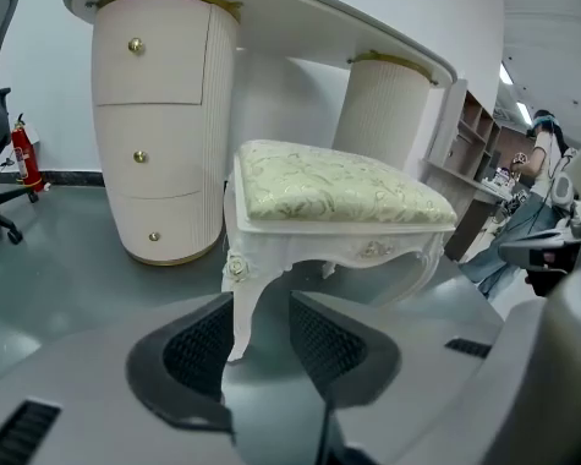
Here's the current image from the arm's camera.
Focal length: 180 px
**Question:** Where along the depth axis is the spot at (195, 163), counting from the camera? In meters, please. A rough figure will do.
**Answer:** ~0.39 meters

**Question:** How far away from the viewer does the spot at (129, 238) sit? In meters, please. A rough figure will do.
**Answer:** ~0.44 meters

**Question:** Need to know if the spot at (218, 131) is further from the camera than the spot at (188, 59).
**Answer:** Yes

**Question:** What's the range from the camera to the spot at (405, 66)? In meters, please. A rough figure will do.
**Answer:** ~0.38 meters

